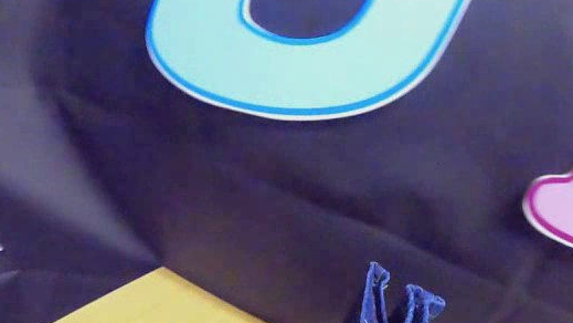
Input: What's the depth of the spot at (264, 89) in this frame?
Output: Roughly 30 cm from the viewpoint.
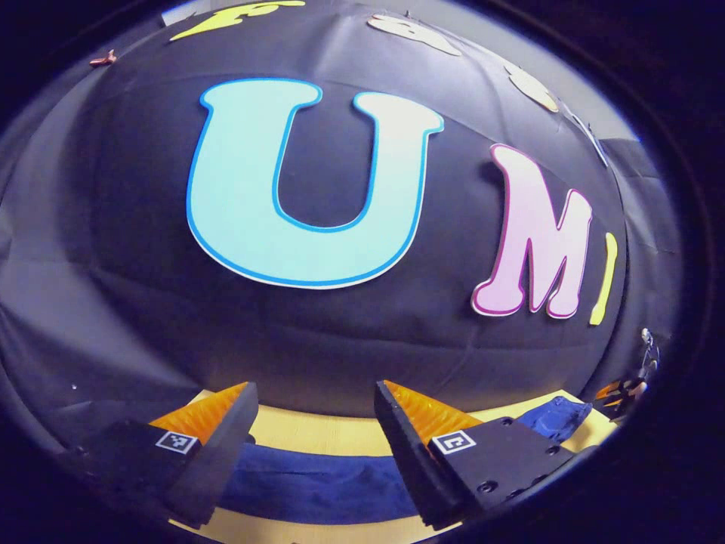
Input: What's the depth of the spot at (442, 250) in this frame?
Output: Roughly 38 cm from the viewpoint.
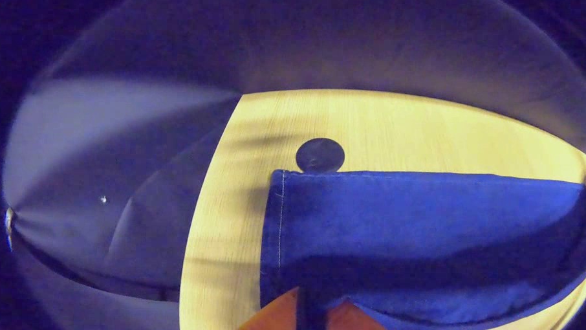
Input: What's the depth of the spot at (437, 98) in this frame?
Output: Roughly 28 cm from the viewpoint.
